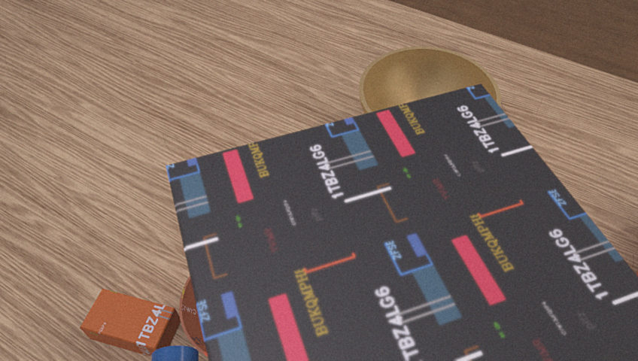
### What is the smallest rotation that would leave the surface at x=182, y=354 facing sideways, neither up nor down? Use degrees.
Roughly 60 degrees.

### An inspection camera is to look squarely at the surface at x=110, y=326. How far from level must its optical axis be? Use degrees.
Roughly 90 degrees.

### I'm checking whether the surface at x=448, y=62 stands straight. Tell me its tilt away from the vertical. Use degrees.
Roughly 16 degrees.

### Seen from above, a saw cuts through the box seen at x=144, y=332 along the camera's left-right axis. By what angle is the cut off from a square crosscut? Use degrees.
Roughly 74 degrees.

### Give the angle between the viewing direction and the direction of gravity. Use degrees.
Roughly 38 degrees.

